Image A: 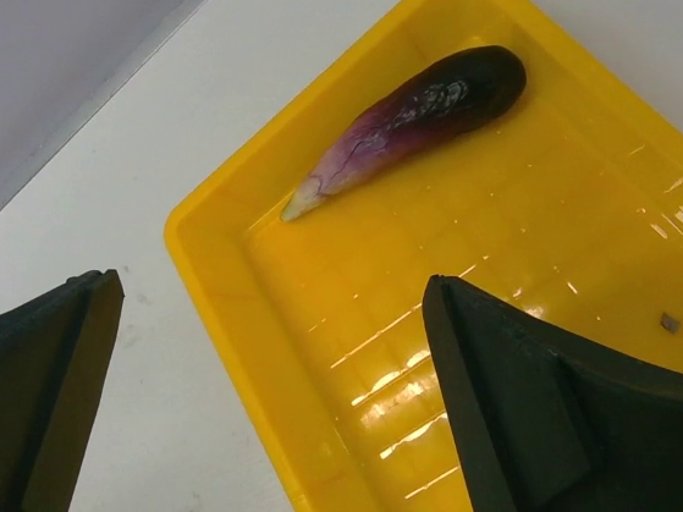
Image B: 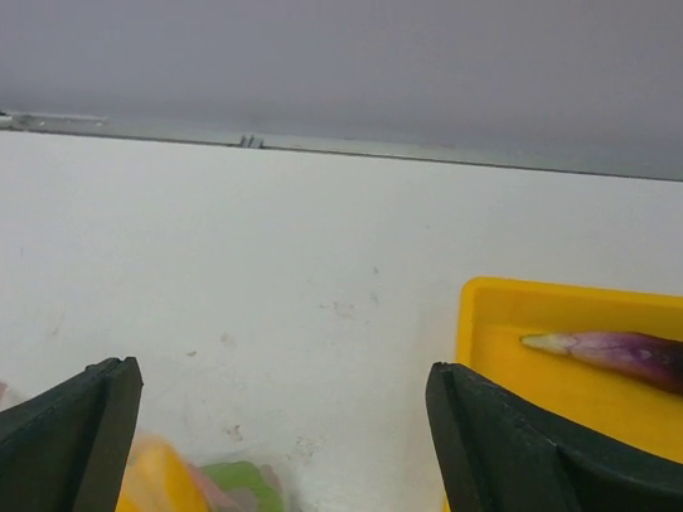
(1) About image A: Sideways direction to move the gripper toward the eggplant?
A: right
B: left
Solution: A
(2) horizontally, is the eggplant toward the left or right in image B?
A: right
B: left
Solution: A
